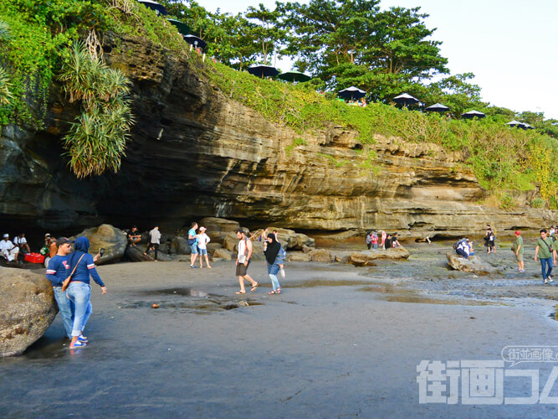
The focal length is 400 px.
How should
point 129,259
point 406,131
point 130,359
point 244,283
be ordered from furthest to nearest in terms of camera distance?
1. point 406,131
2. point 129,259
3. point 244,283
4. point 130,359

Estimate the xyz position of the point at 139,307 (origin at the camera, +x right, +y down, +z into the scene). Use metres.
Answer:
(-3.24, 2.26, 9.25)

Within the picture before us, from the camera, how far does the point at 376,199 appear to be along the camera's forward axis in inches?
1258

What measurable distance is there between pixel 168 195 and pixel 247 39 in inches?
881

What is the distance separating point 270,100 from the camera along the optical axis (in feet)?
94.0

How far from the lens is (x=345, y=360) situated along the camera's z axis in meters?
5.56

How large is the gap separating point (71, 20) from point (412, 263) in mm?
19337

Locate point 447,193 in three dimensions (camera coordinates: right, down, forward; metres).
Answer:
(15.05, -1.38, 35.39)

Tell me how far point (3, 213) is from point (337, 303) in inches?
535

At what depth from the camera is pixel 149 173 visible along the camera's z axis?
75.8 ft

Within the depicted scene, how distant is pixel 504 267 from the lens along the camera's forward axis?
18715mm

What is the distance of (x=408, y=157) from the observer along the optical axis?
33.6 metres

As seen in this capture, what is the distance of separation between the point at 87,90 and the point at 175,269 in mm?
7822

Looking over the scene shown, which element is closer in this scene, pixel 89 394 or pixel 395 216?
pixel 89 394

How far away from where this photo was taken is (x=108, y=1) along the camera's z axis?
17.9 meters

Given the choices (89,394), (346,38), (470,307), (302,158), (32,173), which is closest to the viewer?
(89,394)

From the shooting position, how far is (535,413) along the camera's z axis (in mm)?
3988

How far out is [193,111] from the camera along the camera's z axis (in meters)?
22.0

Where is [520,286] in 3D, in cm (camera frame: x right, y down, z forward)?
(819, 259, 1346)

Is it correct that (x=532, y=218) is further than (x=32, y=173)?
Yes

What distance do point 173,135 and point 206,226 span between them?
274 inches

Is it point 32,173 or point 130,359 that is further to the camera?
point 32,173

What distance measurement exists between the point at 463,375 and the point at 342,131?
1062 inches
